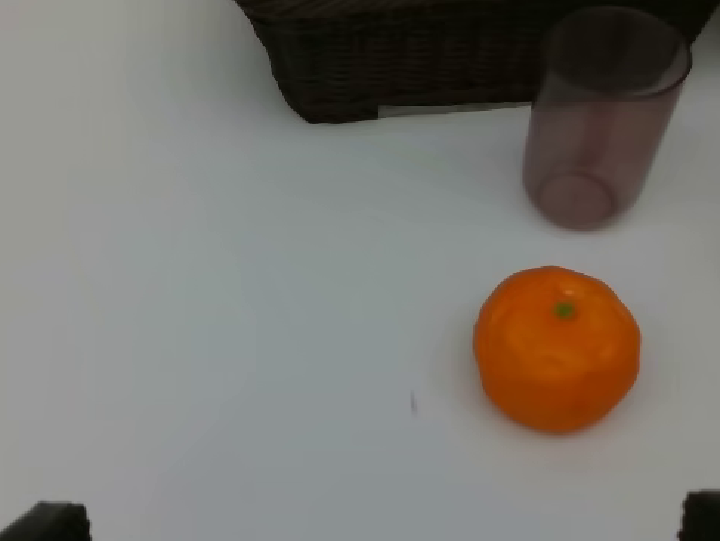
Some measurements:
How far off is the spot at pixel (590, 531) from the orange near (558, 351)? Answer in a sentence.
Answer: A straight line from the orange near (558, 351) to the spot at pixel (590, 531) would be 8.1 centimeters long.
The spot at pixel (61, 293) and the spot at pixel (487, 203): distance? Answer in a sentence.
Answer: A straight line from the spot at pixel (61, 293) to the spot at pixel (487, 203) would be 23.9 centimeters long.
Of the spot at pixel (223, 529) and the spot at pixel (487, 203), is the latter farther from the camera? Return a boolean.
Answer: true
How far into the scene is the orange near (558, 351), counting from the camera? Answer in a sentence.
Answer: Seen from the camera, the orange near (558, 351) lies at a depth of 39.2 centimeters.
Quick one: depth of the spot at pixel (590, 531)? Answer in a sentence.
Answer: The spot at pixel (590, 531) lies at roughly 39.5 centimeters from the camera.
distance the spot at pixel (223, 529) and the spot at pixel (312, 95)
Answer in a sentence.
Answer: From the spot at pixel (223, 529) to the spot at pixel (312, 95) it is 25.9 centimeters.
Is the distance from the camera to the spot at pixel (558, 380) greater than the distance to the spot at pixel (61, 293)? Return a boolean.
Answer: false
